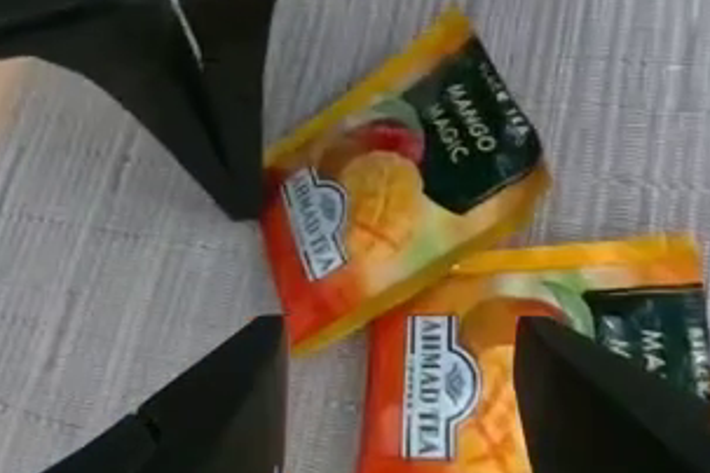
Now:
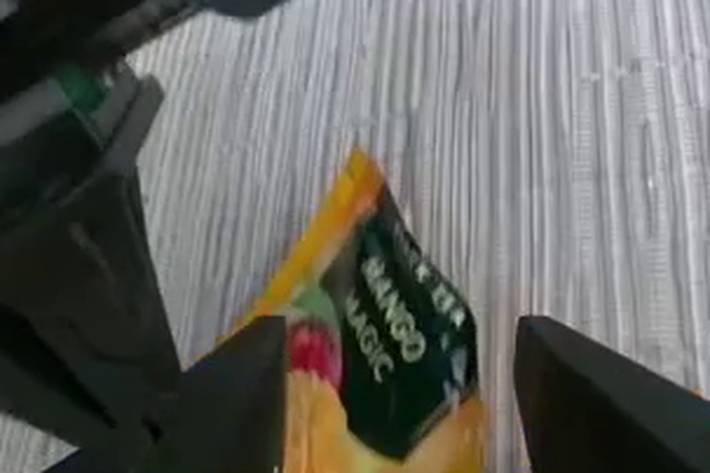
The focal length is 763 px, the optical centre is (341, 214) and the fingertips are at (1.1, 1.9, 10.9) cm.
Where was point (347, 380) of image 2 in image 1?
[427, 159]
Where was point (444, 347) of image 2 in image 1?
[512, 145]
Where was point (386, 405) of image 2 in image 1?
[456, 177]
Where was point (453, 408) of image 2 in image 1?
[508, 186]
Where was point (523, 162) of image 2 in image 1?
[557, 39]
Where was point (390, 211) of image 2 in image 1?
[478, 53]
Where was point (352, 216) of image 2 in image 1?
[441, 53]
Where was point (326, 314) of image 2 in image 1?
[408, 118]
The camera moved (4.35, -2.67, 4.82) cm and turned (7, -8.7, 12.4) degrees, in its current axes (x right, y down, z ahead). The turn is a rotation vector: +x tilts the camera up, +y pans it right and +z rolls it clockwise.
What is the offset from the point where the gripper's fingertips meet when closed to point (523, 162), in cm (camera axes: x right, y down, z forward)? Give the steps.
Same point in image 1: (557, 39)
Lens distortion: small
With the camera's turn undone = (557, 39) rotated by (-7, 8.7, -12.4) degrees = (646, 72)
Shift in x = 646 - 523 = 123 px
Pixels from centre = 646 - 341 = 305 px
Depth = (focal length · move right - pixels from centre · move ahead) / shift = (763 · 4.35 - 305 · 4.82) / 123 = (3319.05 - 1470.1) / 123 = 1848.95 / 123 = 15.0 cm
Right of the camera = (x - centre x) · depth / focal length = (523 - 341) · 15.0 / 763 = 3.6 cm
Down from the camera = (y - centre y) · depth / focal length = (162 - 214) · 15.0 / 763 = -1.0 cm
From the fingertips = (right, down, depth) - fingertips = (3.6, -1.0, 15.0) - (1.1, 1.9, 10.9) = (2.5, -2.9, 4.1) cm
Is that point where the fingertips would close? no
